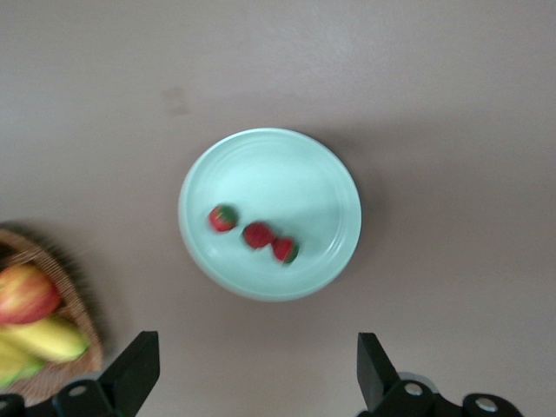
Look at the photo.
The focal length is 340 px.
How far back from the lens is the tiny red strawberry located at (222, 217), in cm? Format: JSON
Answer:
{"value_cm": 38.1}
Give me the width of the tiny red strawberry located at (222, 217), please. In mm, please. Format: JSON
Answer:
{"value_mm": 32}
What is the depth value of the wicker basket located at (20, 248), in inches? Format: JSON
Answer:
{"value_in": 15.9}
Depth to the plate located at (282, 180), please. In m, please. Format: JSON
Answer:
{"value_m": 0.378}
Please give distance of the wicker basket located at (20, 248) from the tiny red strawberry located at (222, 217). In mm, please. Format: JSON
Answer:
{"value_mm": 253}
